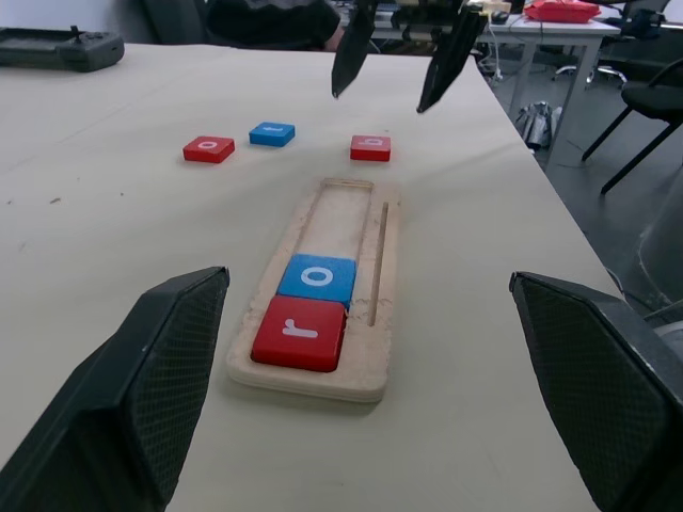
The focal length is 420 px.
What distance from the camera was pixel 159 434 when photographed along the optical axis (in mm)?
66

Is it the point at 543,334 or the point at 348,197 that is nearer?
the point at 543,334

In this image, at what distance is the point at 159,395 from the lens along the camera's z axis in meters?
0.065

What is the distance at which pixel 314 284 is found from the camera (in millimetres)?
199

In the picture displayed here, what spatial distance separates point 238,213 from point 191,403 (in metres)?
0.198

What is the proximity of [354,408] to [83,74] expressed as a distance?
2.083 ft

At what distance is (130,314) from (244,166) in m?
0.273

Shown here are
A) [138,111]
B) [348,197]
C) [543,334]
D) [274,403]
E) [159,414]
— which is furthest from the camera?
[138,111]

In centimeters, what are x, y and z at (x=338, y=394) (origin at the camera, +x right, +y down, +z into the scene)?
(-0.1, 5.1, 15.9)

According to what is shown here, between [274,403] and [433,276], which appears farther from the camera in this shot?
[433,276]

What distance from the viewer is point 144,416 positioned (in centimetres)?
6.1

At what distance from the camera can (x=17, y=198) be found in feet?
0.917

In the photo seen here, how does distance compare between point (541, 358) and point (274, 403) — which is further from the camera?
point (274, 403)

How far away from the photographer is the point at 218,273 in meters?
0.098

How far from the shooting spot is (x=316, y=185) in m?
0.303

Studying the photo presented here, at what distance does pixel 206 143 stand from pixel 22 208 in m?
0.136

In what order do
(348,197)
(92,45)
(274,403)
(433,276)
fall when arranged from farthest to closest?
(92,45) → (348,197) → (433,276) → (274,403)

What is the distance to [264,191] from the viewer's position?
0.964 feet

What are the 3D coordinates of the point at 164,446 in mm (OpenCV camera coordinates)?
(-29, 31, 68)

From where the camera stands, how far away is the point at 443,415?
0.153 m

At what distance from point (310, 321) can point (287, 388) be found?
0.096ft

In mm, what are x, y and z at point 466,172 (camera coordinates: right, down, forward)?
(96, -67, 325)

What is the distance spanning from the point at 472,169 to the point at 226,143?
0.199m
